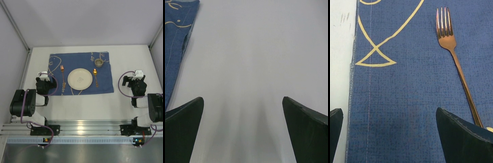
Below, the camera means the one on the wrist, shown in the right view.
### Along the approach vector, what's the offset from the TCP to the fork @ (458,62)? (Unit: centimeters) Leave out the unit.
8.2

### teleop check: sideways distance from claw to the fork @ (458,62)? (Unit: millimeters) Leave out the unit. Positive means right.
89

